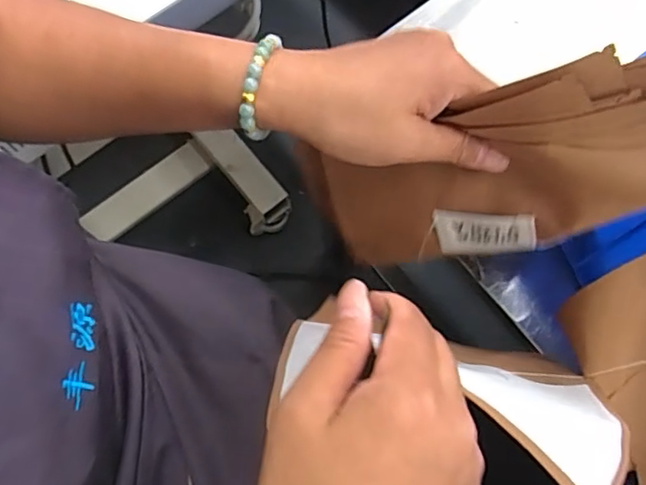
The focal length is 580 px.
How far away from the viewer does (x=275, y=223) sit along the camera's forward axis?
1.130 meters

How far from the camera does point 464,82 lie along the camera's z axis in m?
0.286

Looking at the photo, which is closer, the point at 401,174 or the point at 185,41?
the point at 185,41

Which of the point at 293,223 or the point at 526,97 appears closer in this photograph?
the point at 526,97

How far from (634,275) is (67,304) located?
0.312 m

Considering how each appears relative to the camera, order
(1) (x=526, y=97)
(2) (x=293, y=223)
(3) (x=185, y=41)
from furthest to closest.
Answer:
(2) (x=293, y=223), (3) (x=185, y=41), (1) (x=526, y=97)

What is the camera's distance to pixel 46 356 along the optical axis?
20.0 centimetres

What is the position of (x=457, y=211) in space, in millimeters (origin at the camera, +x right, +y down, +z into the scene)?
(81, -19, 349)

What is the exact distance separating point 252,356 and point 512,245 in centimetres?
18.4

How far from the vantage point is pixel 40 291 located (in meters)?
0.200

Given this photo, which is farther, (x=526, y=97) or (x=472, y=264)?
(x=472, y=264)

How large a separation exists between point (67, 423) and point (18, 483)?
0.91 inches

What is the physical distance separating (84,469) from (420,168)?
0.230m

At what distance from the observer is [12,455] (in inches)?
7.60

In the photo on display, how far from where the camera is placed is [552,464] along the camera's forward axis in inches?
10.13

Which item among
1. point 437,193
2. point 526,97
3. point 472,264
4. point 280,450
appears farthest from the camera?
point 472,264

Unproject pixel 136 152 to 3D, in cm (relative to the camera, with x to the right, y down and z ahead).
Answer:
(-37.0, -17.9, 115.5)

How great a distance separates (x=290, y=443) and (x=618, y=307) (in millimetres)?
240

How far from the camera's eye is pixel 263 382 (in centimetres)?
38.0

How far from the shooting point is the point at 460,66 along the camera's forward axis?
0.934 feet

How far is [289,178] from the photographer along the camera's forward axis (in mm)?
1162

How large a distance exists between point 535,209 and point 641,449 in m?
0.169

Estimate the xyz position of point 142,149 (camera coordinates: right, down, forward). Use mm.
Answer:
(-357, -185, 1153)
